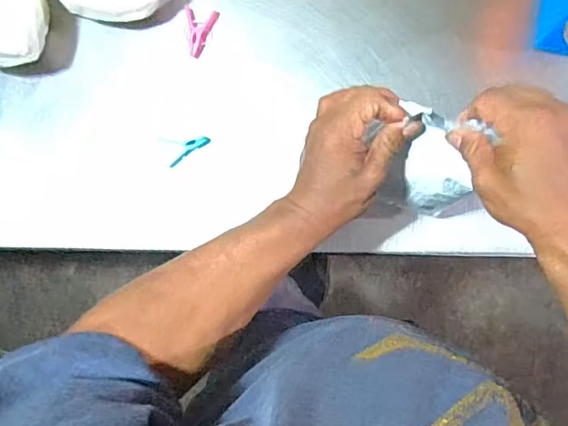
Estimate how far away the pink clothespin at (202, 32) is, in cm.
56.9
